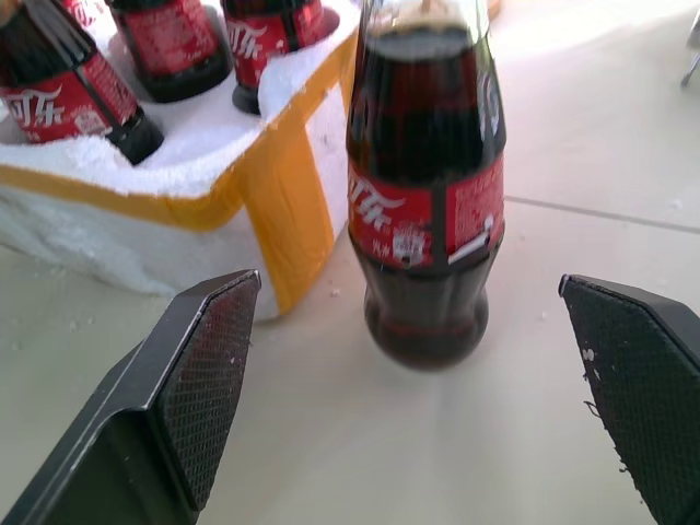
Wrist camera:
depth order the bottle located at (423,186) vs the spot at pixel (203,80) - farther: the spot at pixel (203,80)
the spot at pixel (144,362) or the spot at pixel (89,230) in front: the spot at pixel (144,362)
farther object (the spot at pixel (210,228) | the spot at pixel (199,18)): the spot at pixel (199,18)
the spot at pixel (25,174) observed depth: 0.181 meters
